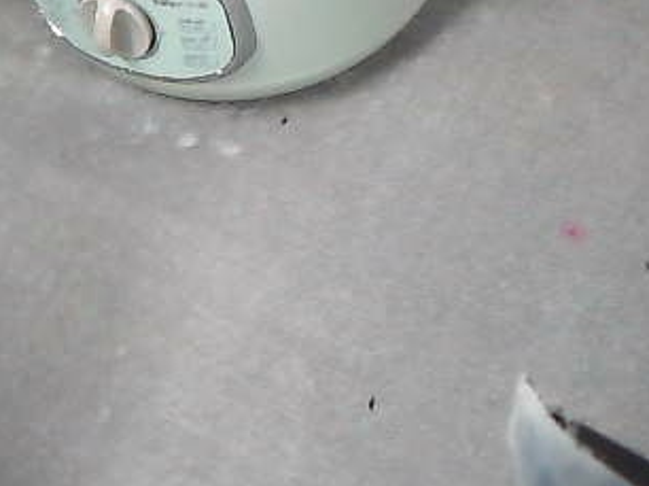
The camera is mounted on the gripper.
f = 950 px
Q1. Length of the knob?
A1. around 0.039 meters

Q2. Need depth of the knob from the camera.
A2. Roughly 0.448 meters from the viewpoint.

